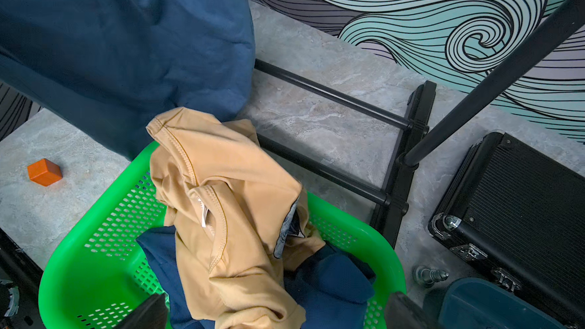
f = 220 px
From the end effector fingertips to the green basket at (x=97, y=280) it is 32.0 cm.
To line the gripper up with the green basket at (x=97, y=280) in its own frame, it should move 23.5 cm left and 16.1 cm down.
